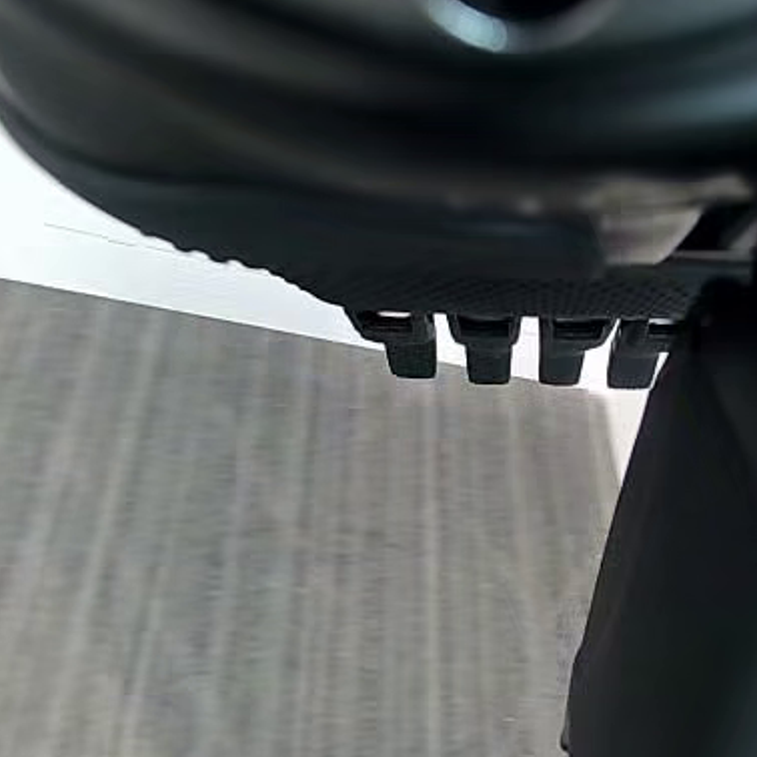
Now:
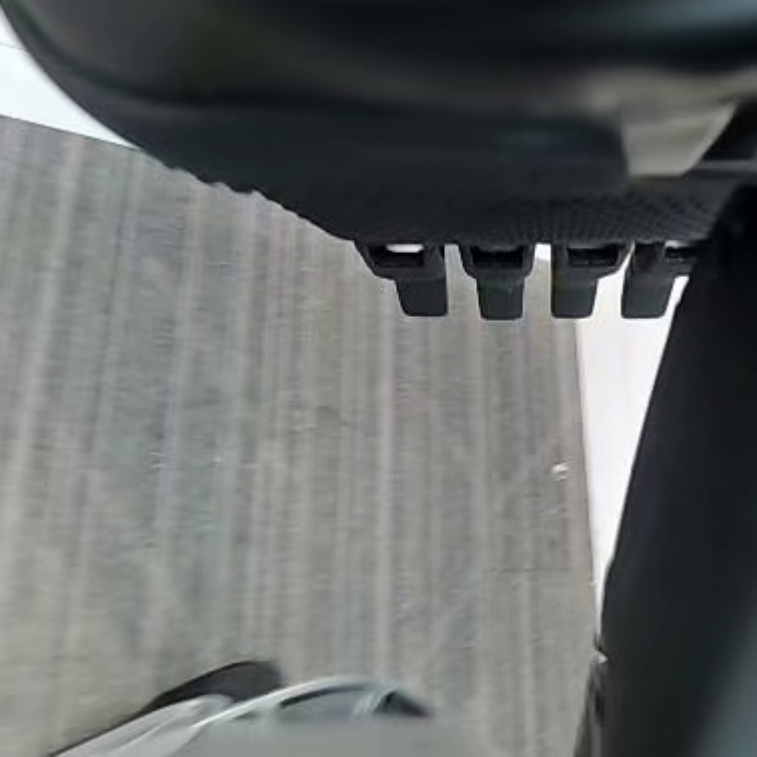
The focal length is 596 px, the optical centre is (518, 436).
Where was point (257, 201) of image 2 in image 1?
[313, 351]
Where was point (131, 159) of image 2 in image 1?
[205, 326]
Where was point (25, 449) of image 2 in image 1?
[94, 581]
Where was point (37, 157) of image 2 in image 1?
[126, 328]
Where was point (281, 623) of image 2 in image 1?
[328, 756]
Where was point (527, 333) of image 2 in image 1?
[566, 452]
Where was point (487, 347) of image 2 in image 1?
[527, 466]
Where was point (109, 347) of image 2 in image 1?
[177, 483]
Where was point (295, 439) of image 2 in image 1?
[343, 562]
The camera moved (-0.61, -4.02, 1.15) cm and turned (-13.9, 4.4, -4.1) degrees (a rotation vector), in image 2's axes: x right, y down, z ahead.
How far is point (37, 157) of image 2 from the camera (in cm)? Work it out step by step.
Match in image 1: (126, 328)
Lens distortion: small
Corrected for the turn = (126, 328) rotated by (13.9, -4.4, 4.1) degrees = (33, 122)
Parallax in y = 122 − 157 = -35 px
Pixels from centre = 122 − 436 = -314 px
Depth = (focal length × move down − pixels from centre × move ahead) / parallax = (596 × (-4.02) − (-314) × 1.15) / (-35) = (-2395.92 − (-361.1)) / (-35) = -2034.82 / (-35) = 58.1 cm
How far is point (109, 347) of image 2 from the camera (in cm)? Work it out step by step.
Match in image 1: (177, 483)
Lens distortion: small
Corrected for the turn = (177, 483) rotated by (13.9, -4.4, 4.1) degrees = (110, 308)
Parallax in y = 308 − 347 = -39 px
Pixels from centre = 308 − 436 = -128 px
Depth = (focal length × move down − pixels from centre × move ahead) / parallax = (596 × (-4.02) − (-128) × 1.15) / (-39) = (-2395.92 − (-147.2)) / (-39) = -2248.72 / (-39) = 57.7 cm
